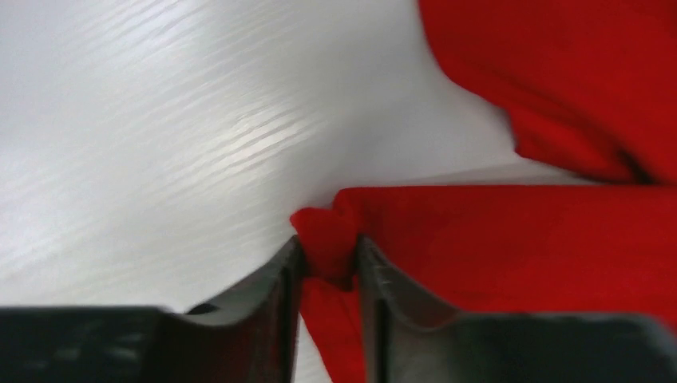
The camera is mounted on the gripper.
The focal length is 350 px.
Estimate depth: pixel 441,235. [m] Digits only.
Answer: 0.143
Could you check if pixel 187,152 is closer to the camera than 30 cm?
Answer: yes
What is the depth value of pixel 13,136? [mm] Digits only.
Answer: 136
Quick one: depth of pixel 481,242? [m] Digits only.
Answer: 0.143
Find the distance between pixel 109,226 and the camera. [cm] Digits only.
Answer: 14.6
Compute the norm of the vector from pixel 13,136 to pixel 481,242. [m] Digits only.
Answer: 0.194
